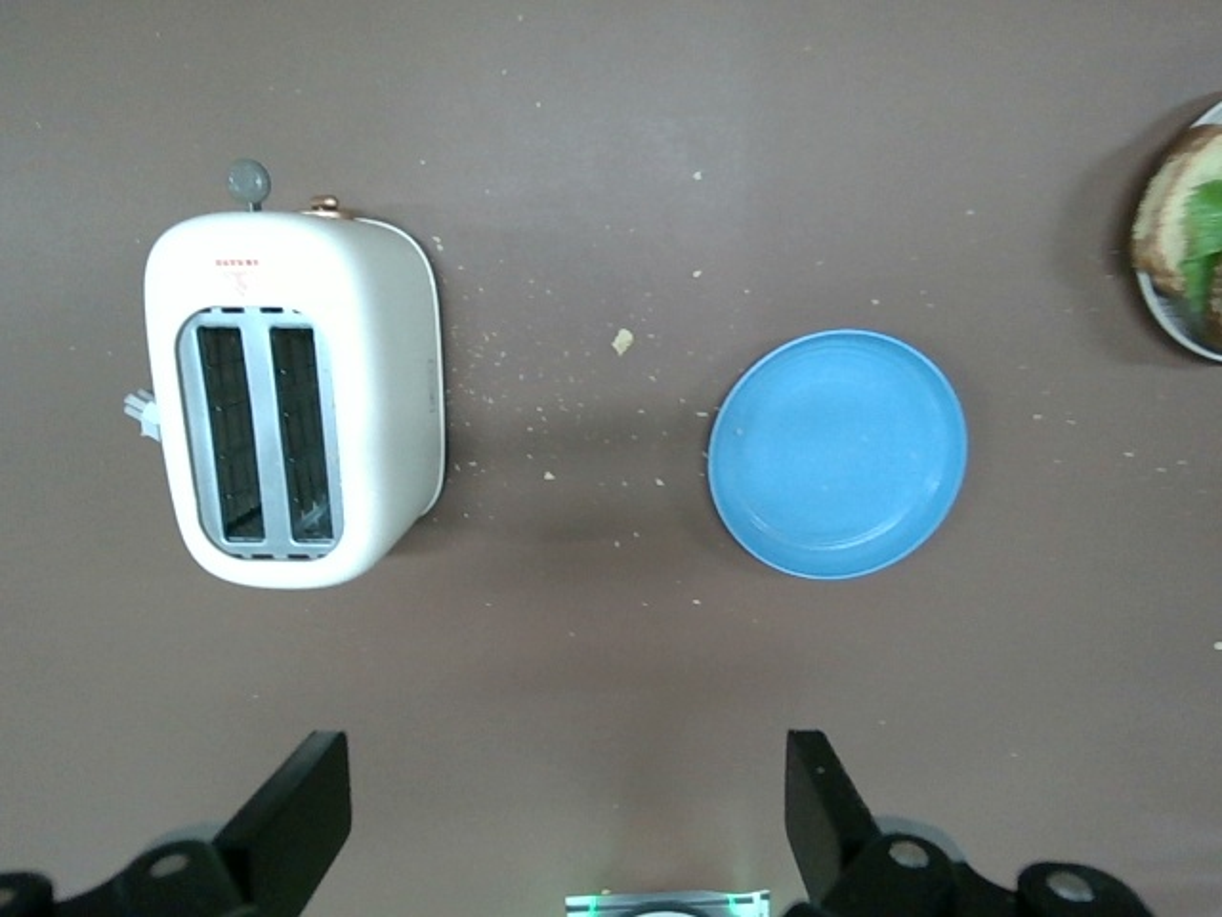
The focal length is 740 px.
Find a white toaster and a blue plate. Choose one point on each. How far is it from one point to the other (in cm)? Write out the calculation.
White toaster: pixel (294, 415), depth ≈ 44.5 cm
Blue plate: pixel (837, 449), depth ≈ 58.5 cm
Offset across the image ≈ 36.9 cm
Depth offset = 58.5 - 44.5 = 14.0 cm
Straight-line distance = √(offset across the image² + depth offset²) = √(36.9² + 14.0²) = 39.5 cm
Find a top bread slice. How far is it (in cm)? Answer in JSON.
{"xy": [1169, 247], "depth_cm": 50.2}
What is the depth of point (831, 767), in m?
0.132
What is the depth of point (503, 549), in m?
0.614
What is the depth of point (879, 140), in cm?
53.0
